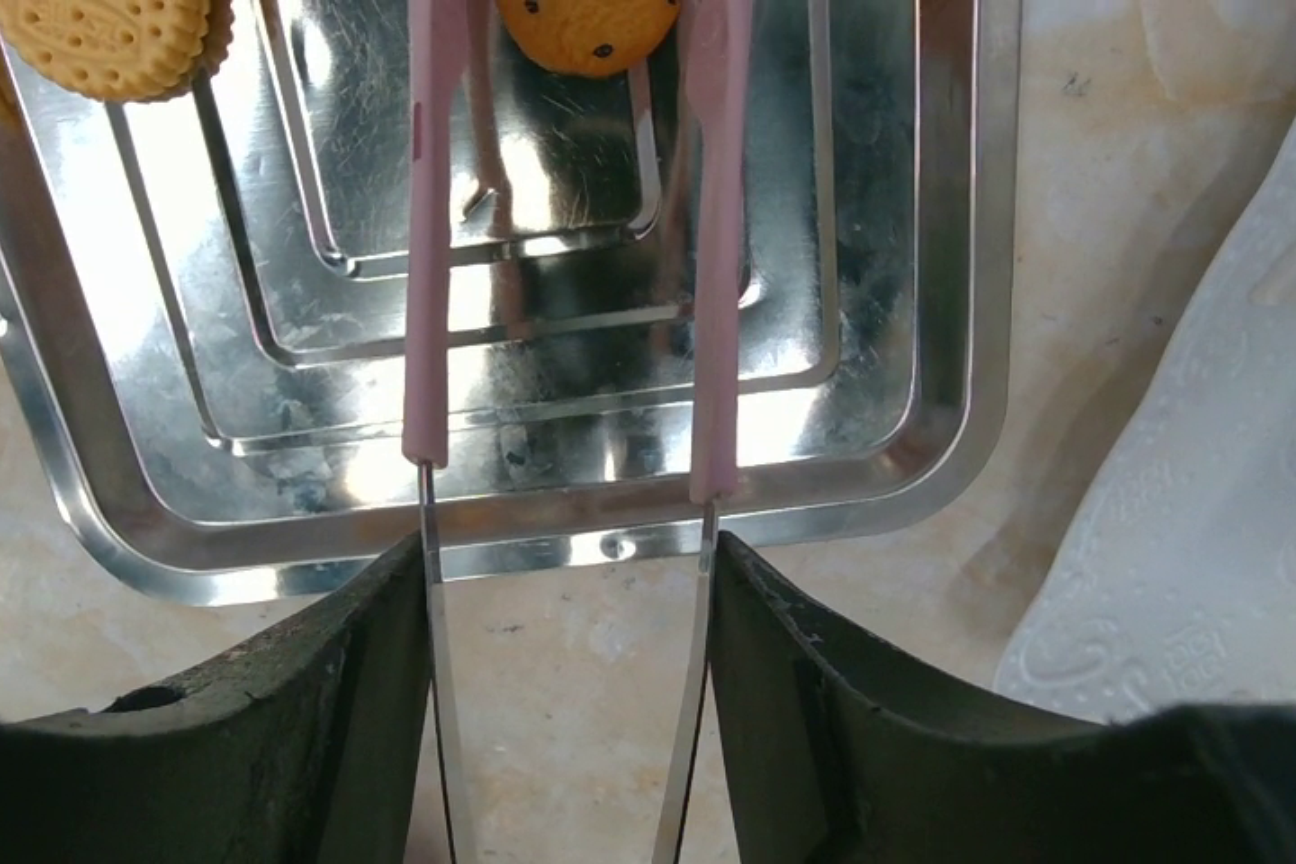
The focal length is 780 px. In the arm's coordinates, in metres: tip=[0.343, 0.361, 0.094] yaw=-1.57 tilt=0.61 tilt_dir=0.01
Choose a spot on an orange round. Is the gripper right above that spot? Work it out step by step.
Orange round: pixel (585, 36)
Going straight down, the gripper lands at: (579, 444)
Error right in the picture ≈ 0.001 m
Error up in the picture ≈ 0.101 m
Picture right, in the arm's axes = (cos(yaw), sin(yaw)) = (cos(-1.57), sin(-1.57)) = (0.001, -1.000)
Picture up, in the arm's axes = (-sin(yaw), cos(yaw)) = (1.000, 0.001)
Move = error right · picture right + error up · picture up = 0.001 · (0.001, -1.000) + 0.101 · (1.000, 0.001) = (0.101, -0.001) m
New position = tip + move = (0.343, 0.361) + (0.101, -0.001) = (0.444, 0.360) m
Length of the move = √(0.101² + (-0.001)²) = 0.101 m
Lined up (within 0.02 m)? 0.101 ≥ 0.02, so no
